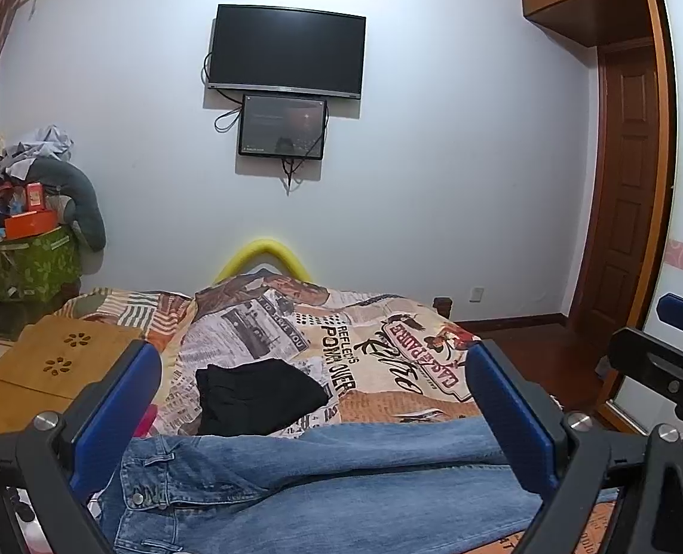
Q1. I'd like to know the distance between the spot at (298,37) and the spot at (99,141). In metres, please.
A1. About 1.1 meters.

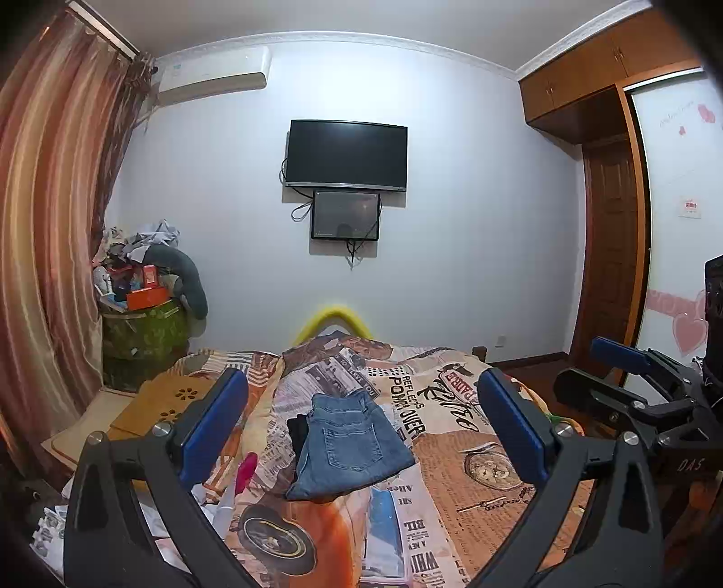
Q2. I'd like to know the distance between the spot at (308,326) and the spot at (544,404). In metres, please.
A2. About 1.4 meters.

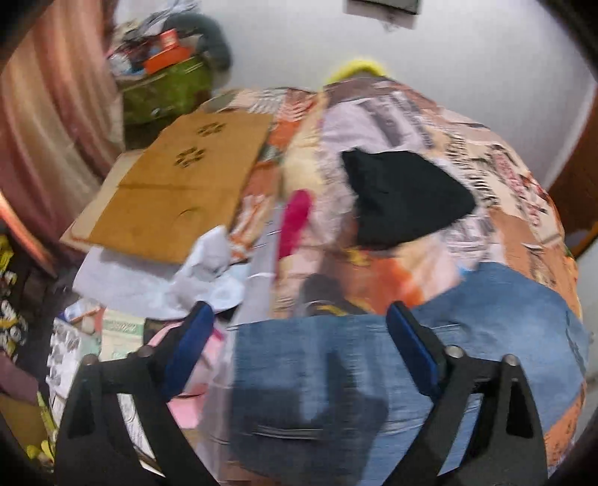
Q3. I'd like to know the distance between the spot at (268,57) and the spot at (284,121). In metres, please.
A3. About 0.8 meters.

